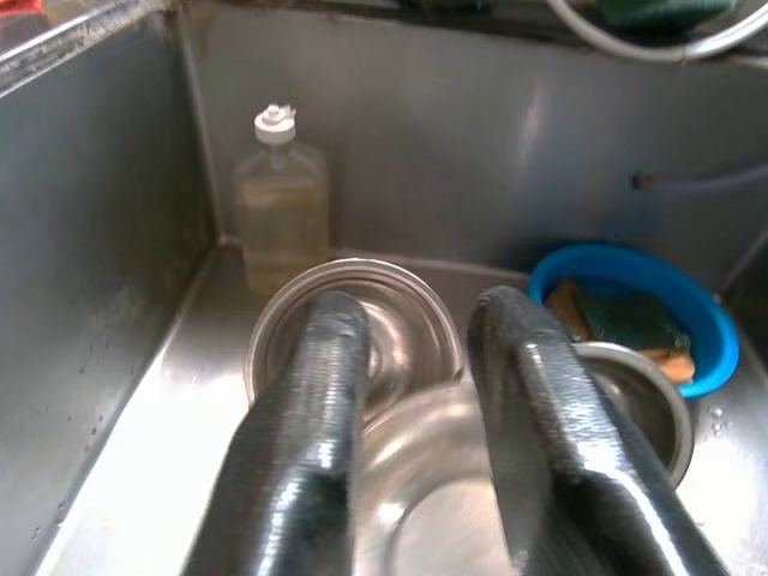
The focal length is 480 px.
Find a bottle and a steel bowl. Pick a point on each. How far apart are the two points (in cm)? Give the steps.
Bottle: at (279, 198), depth ≈ 36.2 cm
Steel bowl: at (382, 342), depth ≈ 35.0 cm
Difference across the image ≈ 13.4 cm
Depth difference = 36.2 − 35.0 = 1.2 cm
Total distance = √(difference across the image² + depth difference²) = √(13.4² + 1.2²) = 13.5 cm
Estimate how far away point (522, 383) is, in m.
0.067
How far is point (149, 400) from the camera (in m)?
0.342
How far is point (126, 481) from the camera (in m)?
0.303
